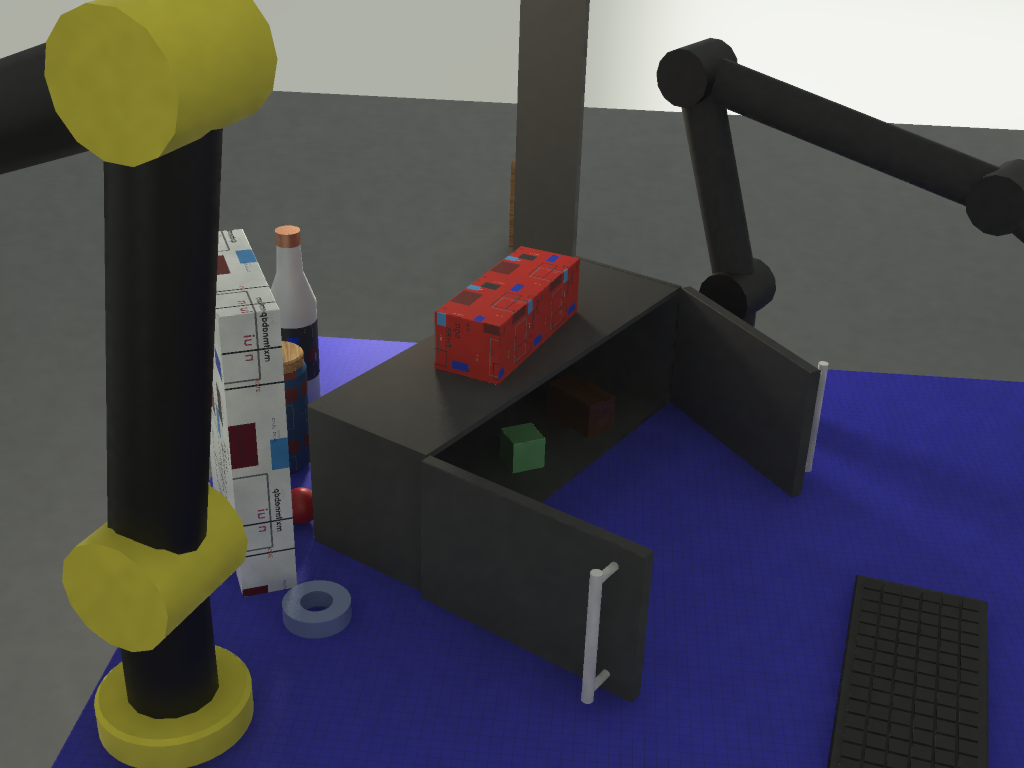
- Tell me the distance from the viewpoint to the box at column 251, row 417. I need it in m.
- 1.19 metres.
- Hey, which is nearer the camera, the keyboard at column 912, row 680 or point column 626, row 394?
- The keyboard at column 912, row 680.
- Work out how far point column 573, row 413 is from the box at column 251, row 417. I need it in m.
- 0.49 metres.
